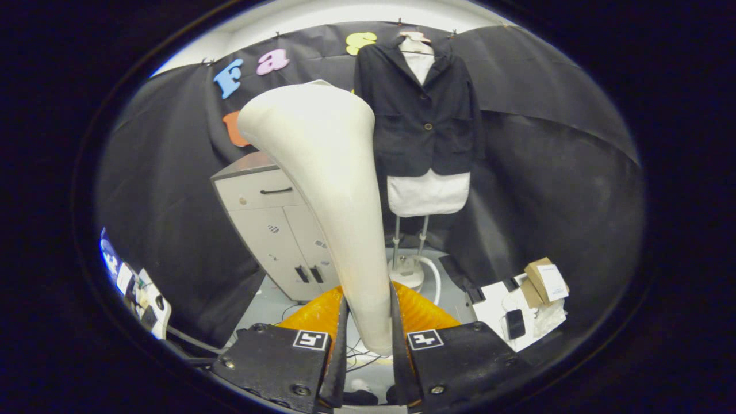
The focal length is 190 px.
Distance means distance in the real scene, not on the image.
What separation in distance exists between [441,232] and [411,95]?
47.55 inches

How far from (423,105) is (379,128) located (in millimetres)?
177

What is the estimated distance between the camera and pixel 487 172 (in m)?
0.907

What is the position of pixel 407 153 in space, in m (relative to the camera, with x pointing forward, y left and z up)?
(0.582, -0.115, 0.215)

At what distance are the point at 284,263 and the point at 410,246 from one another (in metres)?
0.984

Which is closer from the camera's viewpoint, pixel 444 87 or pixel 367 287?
pixel 367 287

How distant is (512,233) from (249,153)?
5.282 ft

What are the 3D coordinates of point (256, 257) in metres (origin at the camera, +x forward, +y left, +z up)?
(0.692, 0.528, -0.244)

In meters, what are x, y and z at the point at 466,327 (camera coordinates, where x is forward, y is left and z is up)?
(0.064, -0.046, -0.066)

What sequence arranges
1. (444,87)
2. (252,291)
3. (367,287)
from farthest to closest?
(252,291) > (444,87) > (367,287)

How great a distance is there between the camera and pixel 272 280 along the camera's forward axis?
0.813 meters

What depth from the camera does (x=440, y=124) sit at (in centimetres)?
53.3

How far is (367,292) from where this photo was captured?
10.3cm

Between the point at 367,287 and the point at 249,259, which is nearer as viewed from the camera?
the point at 367,287

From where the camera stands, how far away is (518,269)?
0.801 metres

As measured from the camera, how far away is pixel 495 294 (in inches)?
21.55

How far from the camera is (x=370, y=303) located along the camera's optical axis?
4.06 inches

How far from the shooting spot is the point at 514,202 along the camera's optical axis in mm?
767

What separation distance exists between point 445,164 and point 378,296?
606mm

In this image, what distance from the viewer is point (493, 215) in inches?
38.83

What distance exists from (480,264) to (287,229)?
1.250 m

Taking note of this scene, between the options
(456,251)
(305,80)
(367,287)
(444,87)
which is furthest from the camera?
(456,251)

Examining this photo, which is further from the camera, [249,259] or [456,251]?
[456,251]
